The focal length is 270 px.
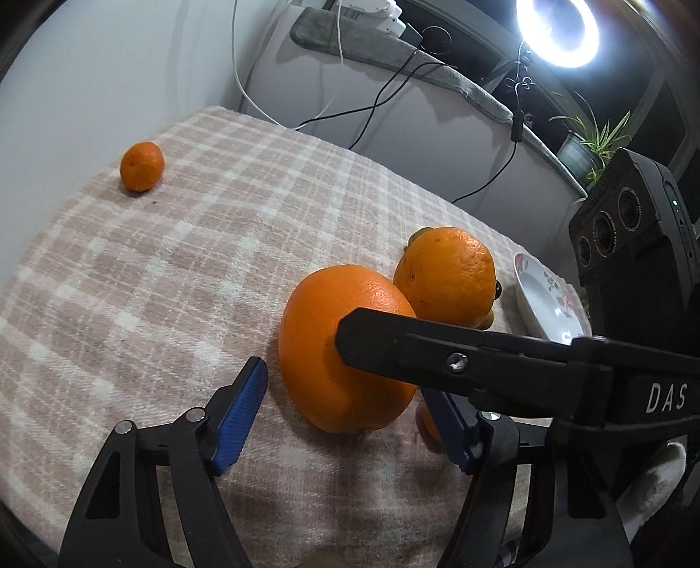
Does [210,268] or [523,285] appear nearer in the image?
[210,268]

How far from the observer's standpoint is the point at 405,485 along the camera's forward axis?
0.112m

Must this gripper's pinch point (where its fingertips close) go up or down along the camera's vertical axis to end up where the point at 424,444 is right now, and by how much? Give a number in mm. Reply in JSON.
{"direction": "down", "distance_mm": 54}

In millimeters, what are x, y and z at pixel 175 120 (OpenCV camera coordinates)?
(-202, -203, 226)

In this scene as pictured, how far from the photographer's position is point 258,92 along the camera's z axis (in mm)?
384

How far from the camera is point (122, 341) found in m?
0.095

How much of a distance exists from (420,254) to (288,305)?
87mm

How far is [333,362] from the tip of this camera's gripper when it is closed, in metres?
0.040

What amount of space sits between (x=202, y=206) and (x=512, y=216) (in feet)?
2.087

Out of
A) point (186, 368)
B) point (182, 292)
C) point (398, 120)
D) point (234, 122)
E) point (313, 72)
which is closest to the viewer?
point (186, 368)

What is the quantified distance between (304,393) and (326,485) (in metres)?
0.052

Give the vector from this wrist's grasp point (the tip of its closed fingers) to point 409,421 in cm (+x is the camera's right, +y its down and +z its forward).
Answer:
(3.7, 4.0, 0.7)

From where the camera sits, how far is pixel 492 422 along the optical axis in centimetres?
6.7

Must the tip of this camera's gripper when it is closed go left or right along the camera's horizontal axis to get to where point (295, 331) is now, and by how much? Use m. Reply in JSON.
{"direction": "left", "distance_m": 0.019}

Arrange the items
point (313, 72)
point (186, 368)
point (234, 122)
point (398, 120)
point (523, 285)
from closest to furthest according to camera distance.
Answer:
point (186, 368)
point (234, 122)
point (523, 285)
point (313, 72)
point (398, 120)

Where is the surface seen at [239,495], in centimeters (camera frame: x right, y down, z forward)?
(-4.4, 8.6, 8.2)

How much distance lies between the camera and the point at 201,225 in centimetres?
15.9

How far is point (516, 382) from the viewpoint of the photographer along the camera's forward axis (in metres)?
0.047

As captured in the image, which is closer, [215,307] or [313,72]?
[215,307]

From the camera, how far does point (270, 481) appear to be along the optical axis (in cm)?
9.2

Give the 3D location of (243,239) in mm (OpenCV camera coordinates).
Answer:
(-67, -34, 167)

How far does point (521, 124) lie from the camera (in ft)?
1.160

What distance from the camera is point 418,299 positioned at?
0.152 metres

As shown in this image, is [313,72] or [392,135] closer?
[313,72]

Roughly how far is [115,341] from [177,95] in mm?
284

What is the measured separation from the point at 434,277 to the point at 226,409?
0.398 ft

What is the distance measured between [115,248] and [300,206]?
5.83 inches
